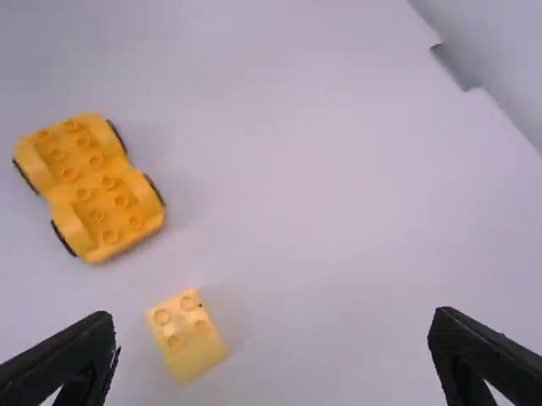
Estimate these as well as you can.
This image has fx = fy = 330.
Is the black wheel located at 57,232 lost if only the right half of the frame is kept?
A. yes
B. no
A. yes

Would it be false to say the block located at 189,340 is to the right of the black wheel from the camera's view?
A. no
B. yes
A. no

